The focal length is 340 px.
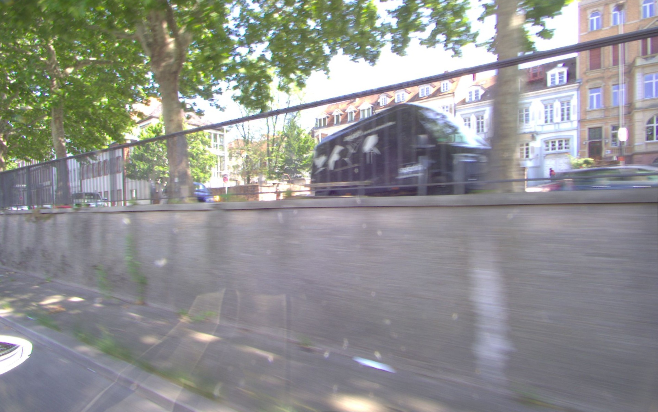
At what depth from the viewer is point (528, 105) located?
8.13 feet

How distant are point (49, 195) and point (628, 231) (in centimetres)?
977

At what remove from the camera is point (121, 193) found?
5.71 meters

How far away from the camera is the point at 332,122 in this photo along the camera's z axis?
3430mm

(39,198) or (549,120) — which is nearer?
(549,120)

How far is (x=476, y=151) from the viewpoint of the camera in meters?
6.40

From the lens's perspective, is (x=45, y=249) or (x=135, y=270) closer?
(x=135, y=270)

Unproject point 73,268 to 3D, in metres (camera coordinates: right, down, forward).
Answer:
(-4.84, 1.01, 6.37)

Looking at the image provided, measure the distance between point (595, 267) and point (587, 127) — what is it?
40.2 m

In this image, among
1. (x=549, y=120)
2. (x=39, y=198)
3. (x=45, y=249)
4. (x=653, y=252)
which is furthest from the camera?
(x=39, y=198)

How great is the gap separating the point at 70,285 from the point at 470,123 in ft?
24.1

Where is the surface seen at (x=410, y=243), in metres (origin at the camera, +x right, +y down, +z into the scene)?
(0.68, 0.25, 2.85)

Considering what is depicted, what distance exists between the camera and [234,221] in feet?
13.4

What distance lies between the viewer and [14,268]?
812 centimetres

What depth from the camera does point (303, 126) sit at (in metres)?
3.68

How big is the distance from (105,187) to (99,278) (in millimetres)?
1515

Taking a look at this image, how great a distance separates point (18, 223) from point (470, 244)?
10120 mm

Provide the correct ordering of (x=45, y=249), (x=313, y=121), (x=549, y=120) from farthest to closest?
(x=45, y=249)
(x=313, y=121)
(x=549, y=120)

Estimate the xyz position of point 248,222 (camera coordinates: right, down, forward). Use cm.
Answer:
(-94, 11, 390)

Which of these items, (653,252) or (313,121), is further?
(313,121)

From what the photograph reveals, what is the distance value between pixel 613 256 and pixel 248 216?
3.28 meters

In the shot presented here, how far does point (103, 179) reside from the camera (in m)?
6.08

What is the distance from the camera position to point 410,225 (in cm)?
288
